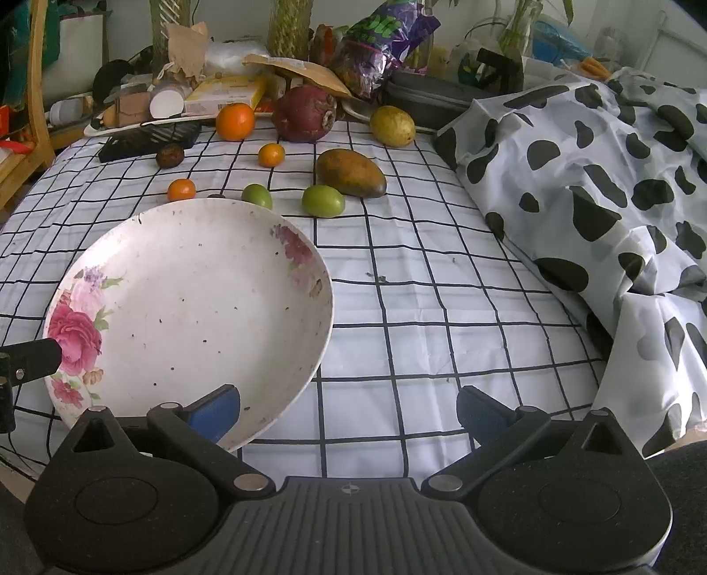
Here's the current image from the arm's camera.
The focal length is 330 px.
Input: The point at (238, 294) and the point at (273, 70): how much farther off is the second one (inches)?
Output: ~8 inches
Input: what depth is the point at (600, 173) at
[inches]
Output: ~12 inches
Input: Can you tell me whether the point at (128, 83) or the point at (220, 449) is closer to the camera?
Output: the point at (220, 449)
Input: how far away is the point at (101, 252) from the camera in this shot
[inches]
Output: ~8 inches
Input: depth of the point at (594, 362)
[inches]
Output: ~9 inches
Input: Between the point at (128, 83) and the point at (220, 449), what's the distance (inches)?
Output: ~32 inches
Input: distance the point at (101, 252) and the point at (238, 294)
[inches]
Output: ~5 inches
